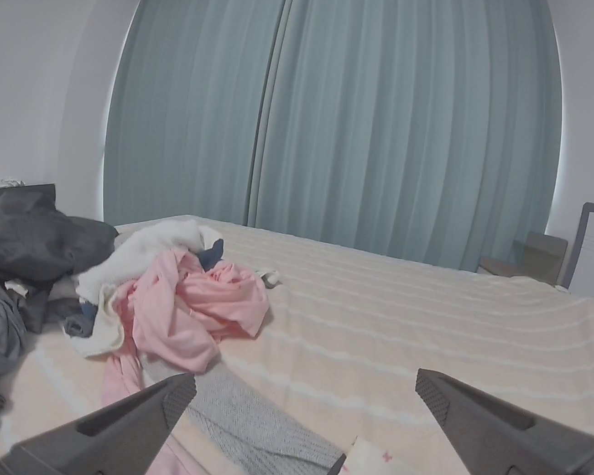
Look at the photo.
### More than 2700 millimeters between the camera and the spot at (384, 154)?
No

### Work out which of the spot at (463, 207) and the spot at (135, 174) is closer to the camera.
spot at (463, 207)

### How far back from the lens is the spot at (261, 119)? (Unit: millimeters) No need to be exact. Leave out the unit.
1293

### please estimate depth for the spot at (223, 443)
(Unit: millimeters) No need to be exact. Leave out the unit.
142

### Identify whichever of the spot at (127, 299) and the spot at (195, 102) lies farther from the camera.
spot at (195, 102)

